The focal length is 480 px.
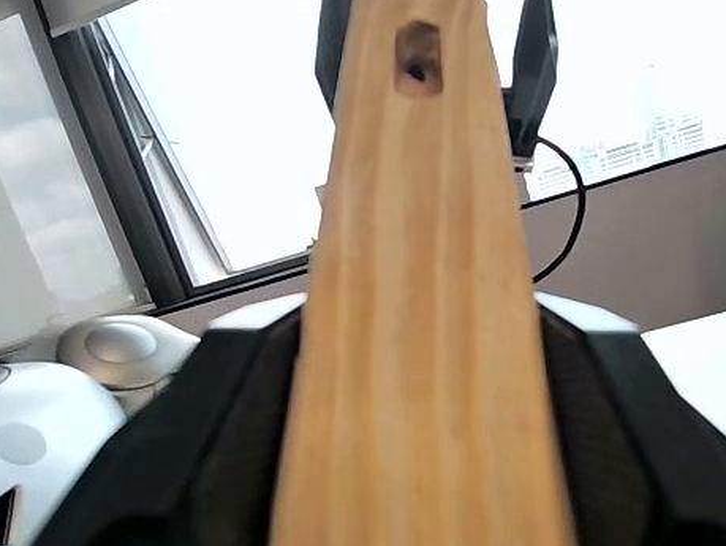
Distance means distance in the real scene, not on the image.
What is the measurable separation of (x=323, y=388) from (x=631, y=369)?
1.77 inches

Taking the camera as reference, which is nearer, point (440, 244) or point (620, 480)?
point (620, 480)

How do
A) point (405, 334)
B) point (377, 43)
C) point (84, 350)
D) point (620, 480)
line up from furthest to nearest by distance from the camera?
point (84, 350), point (377, 43), point (405, 334), point (620, 480)

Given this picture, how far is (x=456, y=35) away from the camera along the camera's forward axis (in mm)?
103

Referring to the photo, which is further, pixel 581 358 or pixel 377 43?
pixel 377 43

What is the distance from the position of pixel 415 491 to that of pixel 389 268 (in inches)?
1.46

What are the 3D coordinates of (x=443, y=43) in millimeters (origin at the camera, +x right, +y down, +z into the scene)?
(17, -48, 102)

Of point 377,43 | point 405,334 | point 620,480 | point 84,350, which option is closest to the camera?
point 620,480

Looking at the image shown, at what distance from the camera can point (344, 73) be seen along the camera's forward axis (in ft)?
0.351

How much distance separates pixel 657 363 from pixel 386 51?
8.1 centimetres

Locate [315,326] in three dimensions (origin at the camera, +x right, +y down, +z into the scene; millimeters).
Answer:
(-8, 9, 81)

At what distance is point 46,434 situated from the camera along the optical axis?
0.200 meters

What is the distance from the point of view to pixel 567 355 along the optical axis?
70 millimetres

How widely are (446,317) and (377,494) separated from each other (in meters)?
0.030

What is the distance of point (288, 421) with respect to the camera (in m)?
0.075

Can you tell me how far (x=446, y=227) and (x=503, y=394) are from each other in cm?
3.2

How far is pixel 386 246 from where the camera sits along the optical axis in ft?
0.287

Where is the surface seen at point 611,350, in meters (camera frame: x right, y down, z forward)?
(0.036, 0.011, 0.066)

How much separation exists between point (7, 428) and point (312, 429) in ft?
0.582

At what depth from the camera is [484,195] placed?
8.8 centimetres

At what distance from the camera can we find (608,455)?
5.8 cm

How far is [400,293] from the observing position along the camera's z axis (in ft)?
0.271
